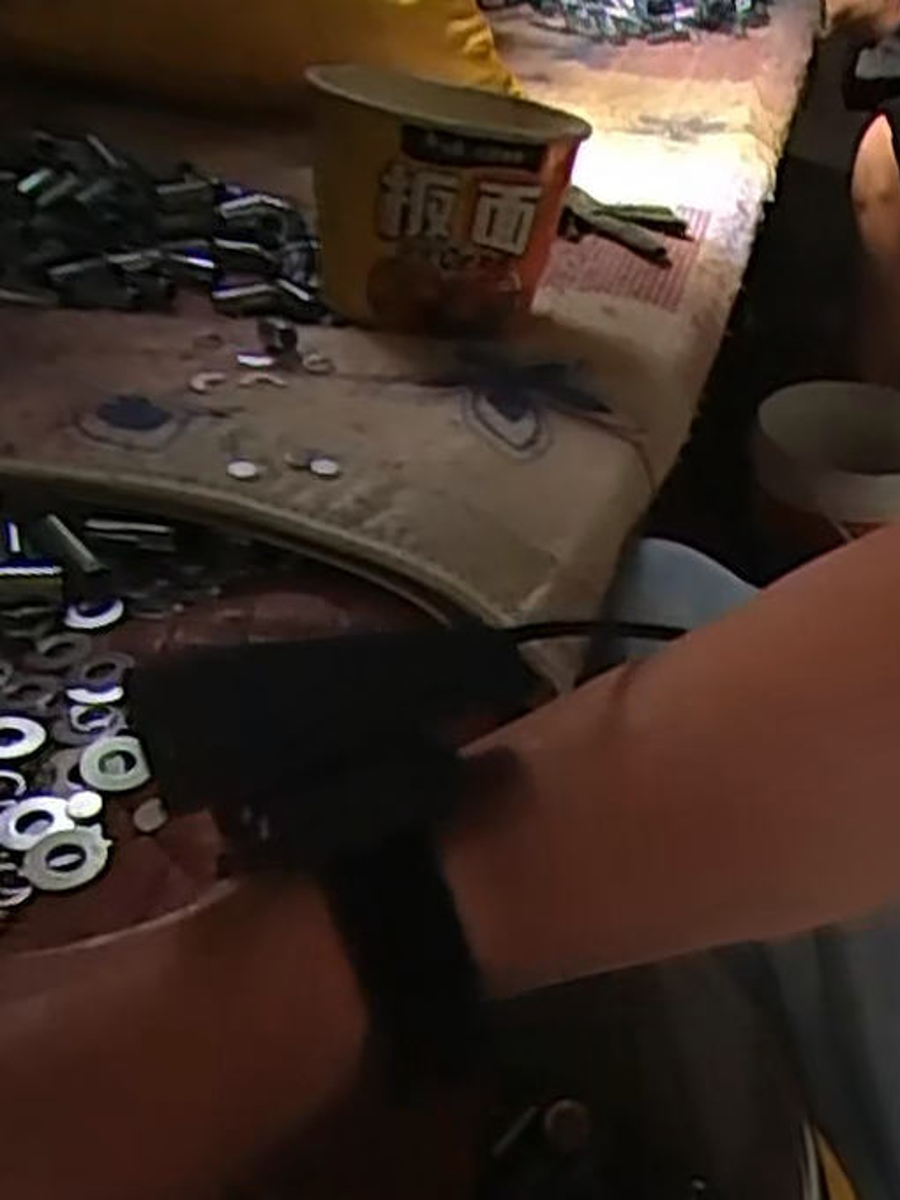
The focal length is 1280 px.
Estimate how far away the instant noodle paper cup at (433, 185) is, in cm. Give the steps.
Edges: (312, 131), (591, 131)
True size ~ 14.6 cm
Apparent size = 591 - 312 = 279 px
Distance = focal length * true size / apparent size = 1280 * 14.6 / 279 = 67.0 cm
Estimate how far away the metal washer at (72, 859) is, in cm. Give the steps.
Edges: (26, 878), (110, 840)
True size ~ 2.5 cm
Apparent size = sqrt((110 - 26)**2 + (878 - 840)**2) = 92 px
Distance = focal length * true size / apparent size = 1280 * 2.5 / 92 = 34.8 cm
